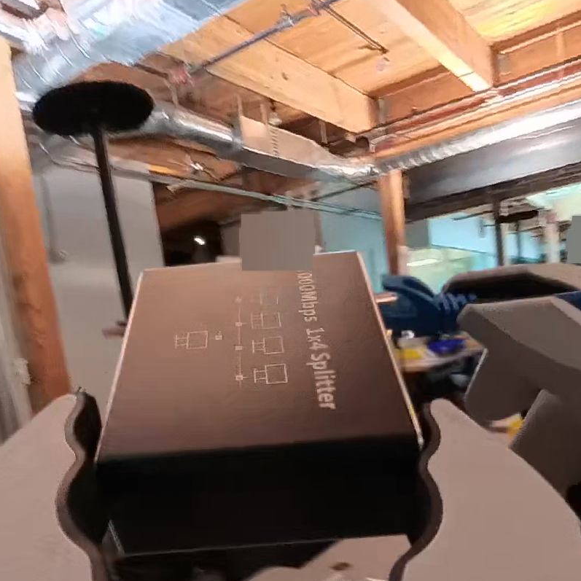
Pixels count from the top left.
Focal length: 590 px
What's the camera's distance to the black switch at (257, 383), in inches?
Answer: 4.9 inches
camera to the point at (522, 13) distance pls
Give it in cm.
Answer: 581.5 centimetres
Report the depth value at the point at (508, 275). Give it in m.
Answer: 0.174 metres
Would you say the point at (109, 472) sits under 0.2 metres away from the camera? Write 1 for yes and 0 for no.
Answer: 1
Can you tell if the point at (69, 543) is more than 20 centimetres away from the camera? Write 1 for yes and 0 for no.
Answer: 0
